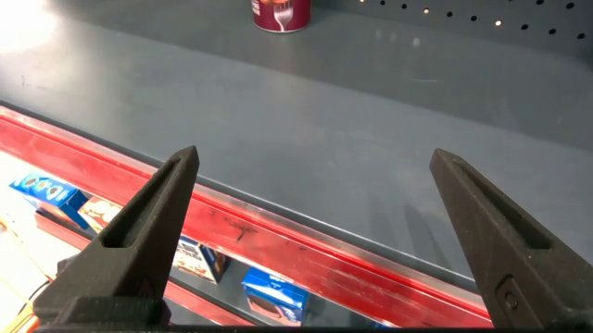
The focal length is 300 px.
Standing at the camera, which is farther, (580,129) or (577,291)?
(580,129)

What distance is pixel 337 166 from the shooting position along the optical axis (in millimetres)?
223

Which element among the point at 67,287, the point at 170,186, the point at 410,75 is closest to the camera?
the point at 67,287

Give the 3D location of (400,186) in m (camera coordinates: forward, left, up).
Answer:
(0.212, -0.074, -0.015)

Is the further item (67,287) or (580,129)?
(580,129)

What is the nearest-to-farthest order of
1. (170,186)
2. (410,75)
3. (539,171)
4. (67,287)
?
(67,287) < (170,186) < (539,171) < (410,75)

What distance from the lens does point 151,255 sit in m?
0.079

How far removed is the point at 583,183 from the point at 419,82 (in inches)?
5.86

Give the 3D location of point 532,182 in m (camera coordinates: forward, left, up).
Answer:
(0.216, -0.171, -0.012)

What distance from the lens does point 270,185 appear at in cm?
21.3

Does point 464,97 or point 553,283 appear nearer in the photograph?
point 553,283

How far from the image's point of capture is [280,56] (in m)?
0.320

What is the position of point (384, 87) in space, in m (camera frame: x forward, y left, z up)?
(0.286, -0.084, 0.074)

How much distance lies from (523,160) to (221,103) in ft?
0.816

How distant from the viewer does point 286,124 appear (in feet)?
0.831

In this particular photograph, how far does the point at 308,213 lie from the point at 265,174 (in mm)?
44

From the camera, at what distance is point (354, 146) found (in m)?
0.237

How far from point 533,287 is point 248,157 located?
0.615 feet

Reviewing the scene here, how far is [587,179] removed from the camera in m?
0.216

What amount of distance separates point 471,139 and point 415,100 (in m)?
0.059

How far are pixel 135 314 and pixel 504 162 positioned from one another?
25.6 cm

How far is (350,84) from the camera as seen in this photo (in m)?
0.289

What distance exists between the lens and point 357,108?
0.876 ft
